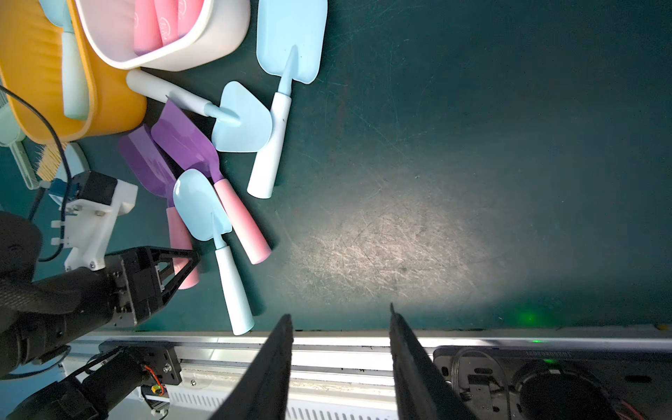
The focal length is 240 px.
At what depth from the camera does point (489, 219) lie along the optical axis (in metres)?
0.211

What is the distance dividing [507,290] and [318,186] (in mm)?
202

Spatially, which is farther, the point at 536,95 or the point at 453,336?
the point at 453,336

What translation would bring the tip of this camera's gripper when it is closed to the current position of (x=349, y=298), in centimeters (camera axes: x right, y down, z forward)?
(1.6, 5.3, 17.4)

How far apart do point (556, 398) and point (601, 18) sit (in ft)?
0.908

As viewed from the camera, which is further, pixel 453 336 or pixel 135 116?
pixel 135 116

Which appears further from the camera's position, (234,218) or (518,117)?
(234,218)

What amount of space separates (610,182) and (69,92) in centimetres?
58.8

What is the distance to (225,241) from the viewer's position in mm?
315

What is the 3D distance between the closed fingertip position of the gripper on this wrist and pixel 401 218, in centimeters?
15.7

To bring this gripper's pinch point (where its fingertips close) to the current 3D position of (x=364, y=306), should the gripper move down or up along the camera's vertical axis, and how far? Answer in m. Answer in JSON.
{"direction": "down", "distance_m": 0.061}

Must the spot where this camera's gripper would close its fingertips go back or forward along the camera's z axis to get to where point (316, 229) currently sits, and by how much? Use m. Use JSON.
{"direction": "forward", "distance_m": 0.171}

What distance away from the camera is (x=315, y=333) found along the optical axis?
29.3 centimetres

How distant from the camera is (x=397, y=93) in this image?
215mm

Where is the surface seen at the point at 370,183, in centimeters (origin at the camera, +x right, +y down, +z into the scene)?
(3.6, -1.6, 23.7)

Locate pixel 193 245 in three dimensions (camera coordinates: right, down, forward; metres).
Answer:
(-0.200, 0.060, 0.333)

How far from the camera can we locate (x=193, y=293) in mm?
351

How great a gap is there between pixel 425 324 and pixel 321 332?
0.405 feet

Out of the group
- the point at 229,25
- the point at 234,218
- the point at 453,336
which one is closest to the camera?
the point at 229,25

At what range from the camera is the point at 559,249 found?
0.653ft

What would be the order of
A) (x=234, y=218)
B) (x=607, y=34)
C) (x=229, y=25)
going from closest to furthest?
(x=607, y=34), (x=229, y=25), (x=234, y=218)

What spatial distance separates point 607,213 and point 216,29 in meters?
0.351

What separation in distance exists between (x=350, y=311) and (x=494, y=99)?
0.786 feet

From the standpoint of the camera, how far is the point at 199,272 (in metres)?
0.339

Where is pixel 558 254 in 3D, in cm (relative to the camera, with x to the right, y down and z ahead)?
(18.9, 4.4, 20.0)

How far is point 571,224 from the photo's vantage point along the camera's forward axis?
193 millimetres

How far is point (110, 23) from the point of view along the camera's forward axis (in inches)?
9.63
